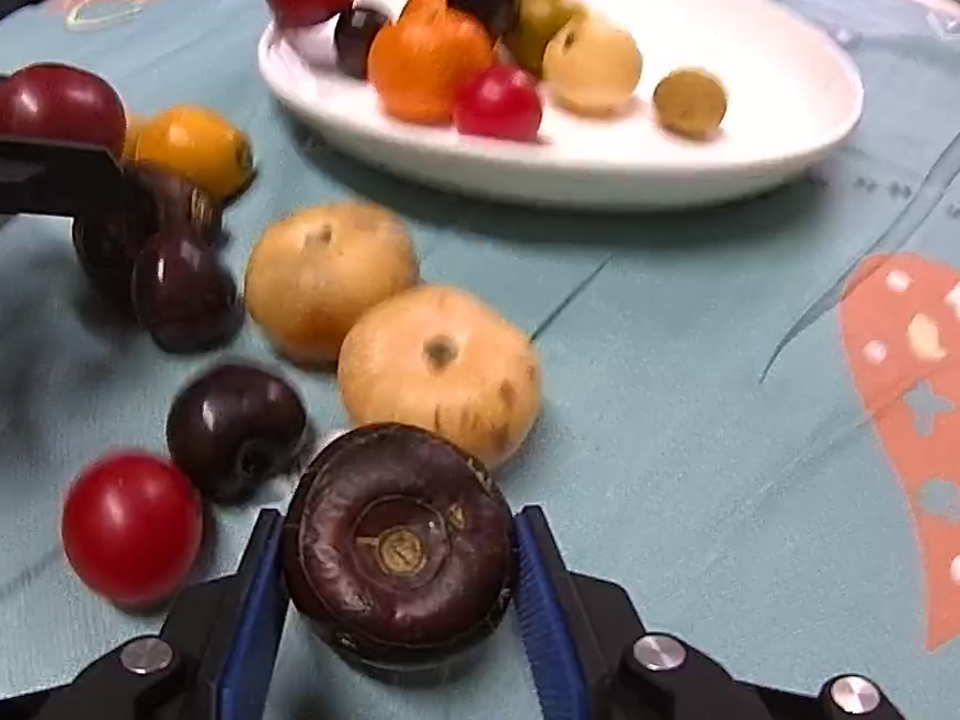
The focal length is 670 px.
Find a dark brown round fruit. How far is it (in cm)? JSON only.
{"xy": [399, 528], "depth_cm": 10.8}
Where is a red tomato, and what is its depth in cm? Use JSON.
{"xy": [130, 513], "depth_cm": 12.2}
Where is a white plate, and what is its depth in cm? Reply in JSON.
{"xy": [795, 88], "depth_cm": 24.2}
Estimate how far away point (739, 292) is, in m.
0.182
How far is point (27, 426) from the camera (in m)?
0.165
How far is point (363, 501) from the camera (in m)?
0.110
